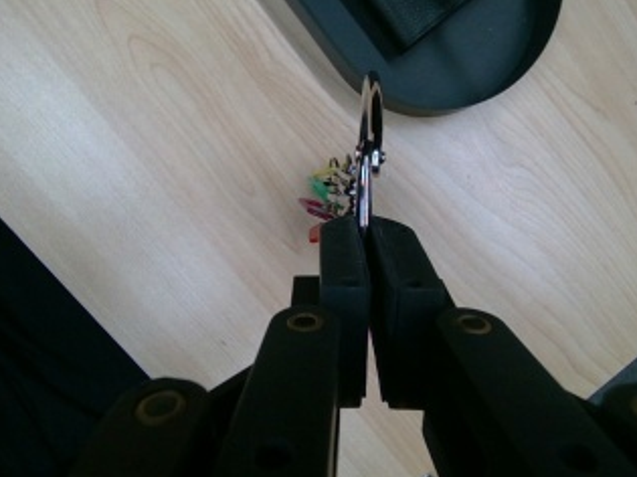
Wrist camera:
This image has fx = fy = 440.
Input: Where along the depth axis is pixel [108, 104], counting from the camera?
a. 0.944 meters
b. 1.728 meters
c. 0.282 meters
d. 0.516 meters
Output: c.
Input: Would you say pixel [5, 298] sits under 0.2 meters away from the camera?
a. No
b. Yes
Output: a.
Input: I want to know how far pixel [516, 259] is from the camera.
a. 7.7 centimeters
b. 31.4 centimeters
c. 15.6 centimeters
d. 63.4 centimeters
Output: b.
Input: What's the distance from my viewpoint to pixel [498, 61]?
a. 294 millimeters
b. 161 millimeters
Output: a.
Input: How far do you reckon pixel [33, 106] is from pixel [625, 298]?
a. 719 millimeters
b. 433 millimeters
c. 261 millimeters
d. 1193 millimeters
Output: b.
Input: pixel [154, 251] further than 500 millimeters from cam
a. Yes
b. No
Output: b.
